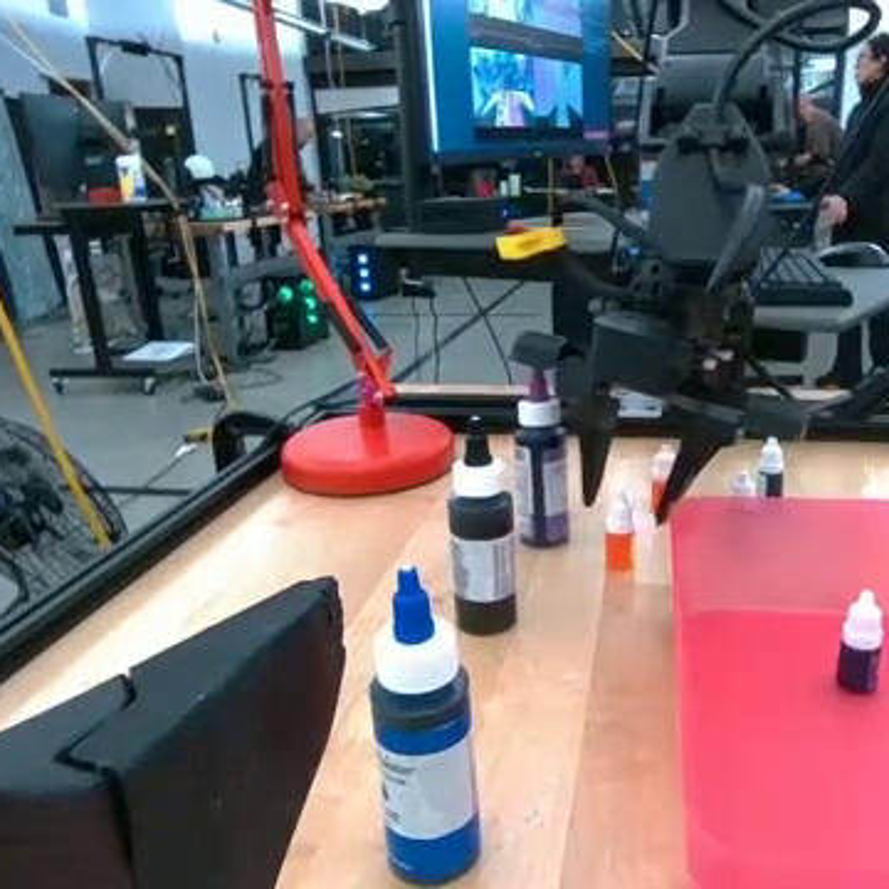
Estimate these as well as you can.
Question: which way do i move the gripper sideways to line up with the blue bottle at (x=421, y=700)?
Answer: left

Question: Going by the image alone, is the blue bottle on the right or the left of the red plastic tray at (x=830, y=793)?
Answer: left

